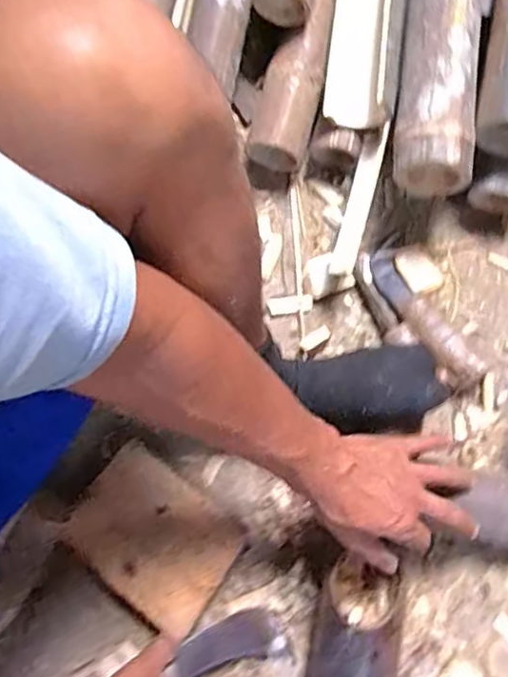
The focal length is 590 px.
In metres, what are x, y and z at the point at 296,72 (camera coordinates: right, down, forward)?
(0.052, -0.322, 0.679)

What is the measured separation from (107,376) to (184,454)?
14.17 inches

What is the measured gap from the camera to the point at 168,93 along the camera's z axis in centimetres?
29.0

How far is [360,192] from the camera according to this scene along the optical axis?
0.66 meters

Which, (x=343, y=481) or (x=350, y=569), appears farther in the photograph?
(x=350, y=569)

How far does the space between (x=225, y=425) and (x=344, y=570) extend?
288 millimetres

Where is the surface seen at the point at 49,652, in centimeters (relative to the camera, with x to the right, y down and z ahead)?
(-19.3, 30.4, 67.9)

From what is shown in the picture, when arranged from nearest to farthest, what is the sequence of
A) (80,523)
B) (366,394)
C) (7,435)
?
(7,435) → (366,394) → (80,523)

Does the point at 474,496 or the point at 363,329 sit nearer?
the point at 474,496

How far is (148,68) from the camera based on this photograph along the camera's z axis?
0.28 metres

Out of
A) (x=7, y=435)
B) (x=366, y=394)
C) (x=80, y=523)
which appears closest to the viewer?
(x=7, y=435)

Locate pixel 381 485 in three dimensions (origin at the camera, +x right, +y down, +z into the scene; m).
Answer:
(0.113, 0.124, 0.524)

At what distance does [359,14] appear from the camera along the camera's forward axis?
25.49 inches

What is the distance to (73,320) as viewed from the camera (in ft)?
0.88

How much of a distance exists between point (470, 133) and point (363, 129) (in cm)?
13.0

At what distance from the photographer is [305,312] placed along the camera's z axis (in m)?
0.70

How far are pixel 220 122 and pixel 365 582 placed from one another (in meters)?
0.49

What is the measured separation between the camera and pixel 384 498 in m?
0.52

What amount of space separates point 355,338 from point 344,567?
238 millimetres

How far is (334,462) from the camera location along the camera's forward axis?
1.654 ft

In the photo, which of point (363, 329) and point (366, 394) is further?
point (363, 329)

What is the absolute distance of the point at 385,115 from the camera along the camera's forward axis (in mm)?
628

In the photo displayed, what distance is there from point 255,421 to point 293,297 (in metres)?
0.30
